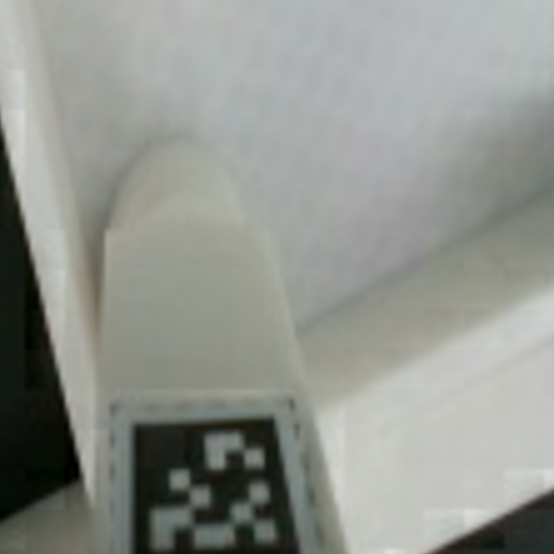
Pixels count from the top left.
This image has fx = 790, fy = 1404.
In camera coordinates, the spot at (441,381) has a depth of 17.4 cm.
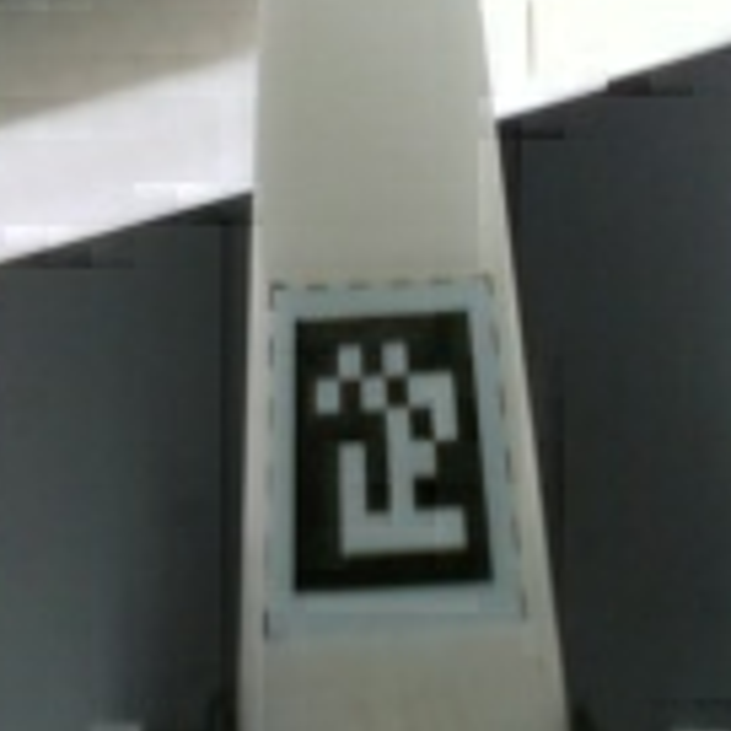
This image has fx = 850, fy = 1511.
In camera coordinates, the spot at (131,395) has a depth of 26.3 cm.
